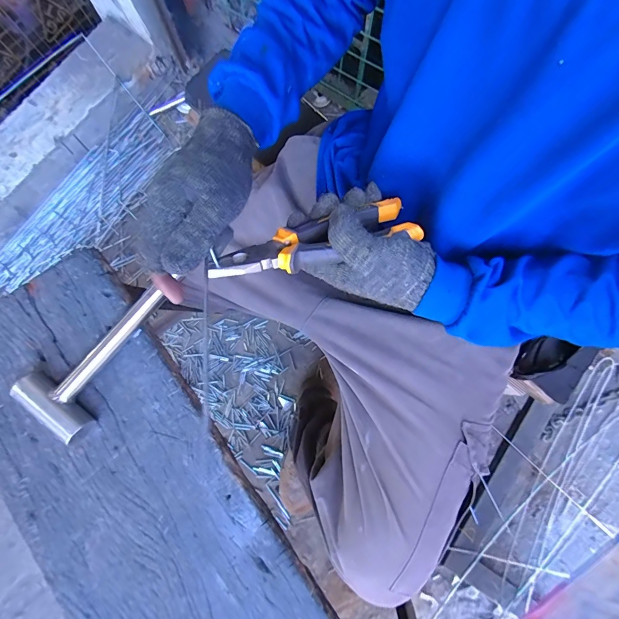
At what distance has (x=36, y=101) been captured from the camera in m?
0.847

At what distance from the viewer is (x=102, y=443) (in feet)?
1.420

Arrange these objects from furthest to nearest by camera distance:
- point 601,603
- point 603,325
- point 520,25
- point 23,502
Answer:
point 601,603
point 23,502
point 603,325
point 520,25

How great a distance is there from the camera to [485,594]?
76.0 centimetres

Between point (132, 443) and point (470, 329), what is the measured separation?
1.329 ft

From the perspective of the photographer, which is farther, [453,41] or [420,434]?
[420,434]

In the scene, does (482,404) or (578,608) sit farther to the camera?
(578,608)

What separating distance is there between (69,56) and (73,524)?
1.025 metres

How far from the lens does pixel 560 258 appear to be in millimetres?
313

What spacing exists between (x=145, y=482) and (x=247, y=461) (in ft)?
1.373

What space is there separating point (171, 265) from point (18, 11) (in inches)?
40.03

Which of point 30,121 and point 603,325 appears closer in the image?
point 603,325

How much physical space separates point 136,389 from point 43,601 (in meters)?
0.724

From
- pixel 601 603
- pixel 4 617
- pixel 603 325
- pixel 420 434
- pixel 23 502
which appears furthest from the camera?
pixel 4 617

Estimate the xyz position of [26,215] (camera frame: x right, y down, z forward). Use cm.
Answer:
(-69.1, -22.9, 86.6)

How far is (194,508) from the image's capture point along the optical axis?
42.3 cm

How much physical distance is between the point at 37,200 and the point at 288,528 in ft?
3.234

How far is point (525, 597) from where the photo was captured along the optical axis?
73.8 cm

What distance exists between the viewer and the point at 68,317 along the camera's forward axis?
45.3cm

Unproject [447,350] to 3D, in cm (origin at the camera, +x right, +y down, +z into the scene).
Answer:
(15.4, 4.6, 39.8)

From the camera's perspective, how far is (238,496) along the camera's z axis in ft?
1.402

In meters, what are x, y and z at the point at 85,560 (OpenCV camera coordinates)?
(-0.262, 0.294, 0.415)

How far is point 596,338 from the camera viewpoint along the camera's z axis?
0.303 meters
